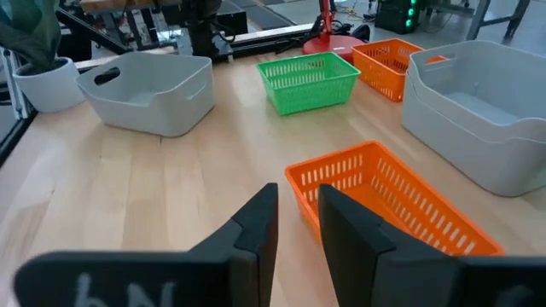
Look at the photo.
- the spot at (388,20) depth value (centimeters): 356.6
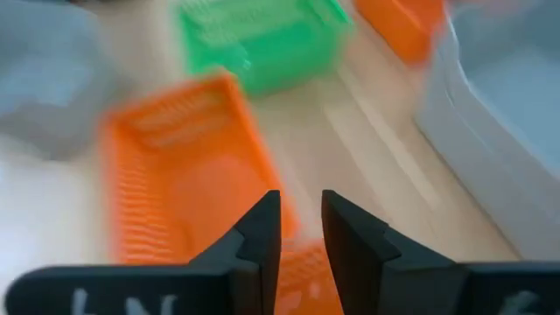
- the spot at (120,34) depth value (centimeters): 36.8
